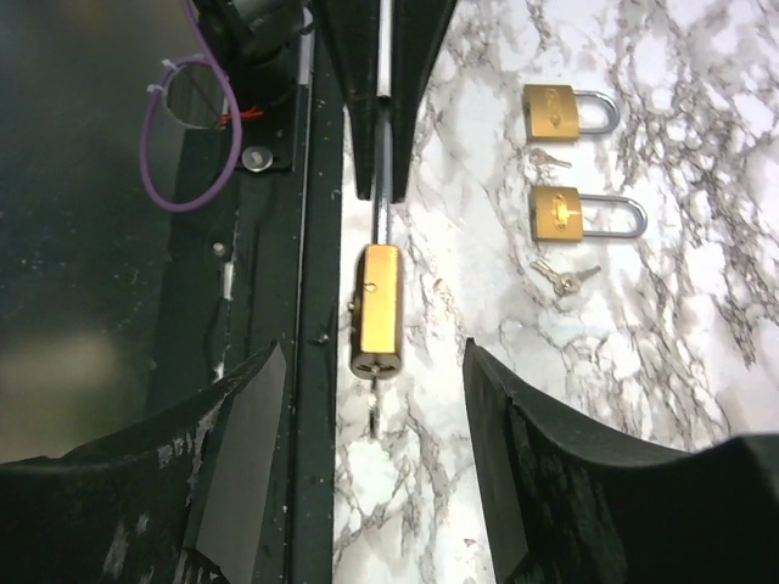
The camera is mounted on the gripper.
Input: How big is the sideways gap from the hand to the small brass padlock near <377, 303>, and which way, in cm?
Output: right 0.3 centimeters
